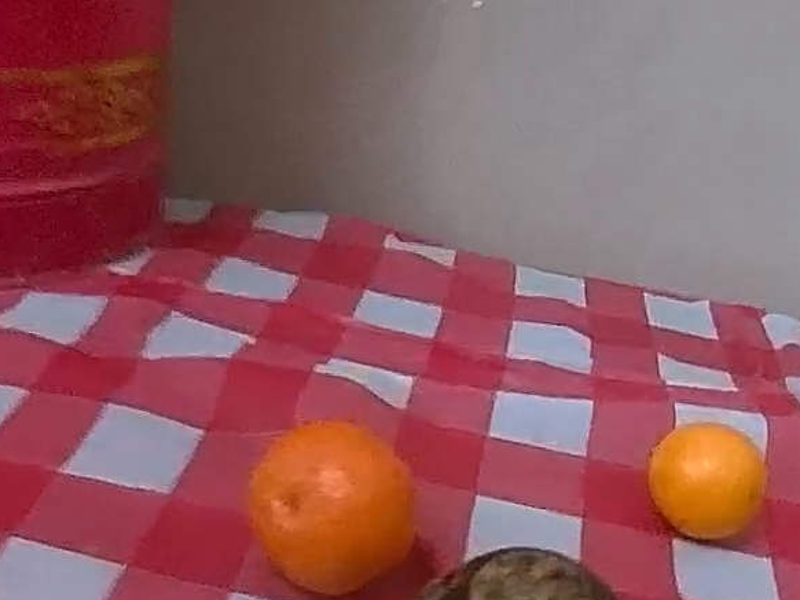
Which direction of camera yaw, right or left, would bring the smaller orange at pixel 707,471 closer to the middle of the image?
Right.

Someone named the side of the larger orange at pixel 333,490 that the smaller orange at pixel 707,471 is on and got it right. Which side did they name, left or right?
Right.

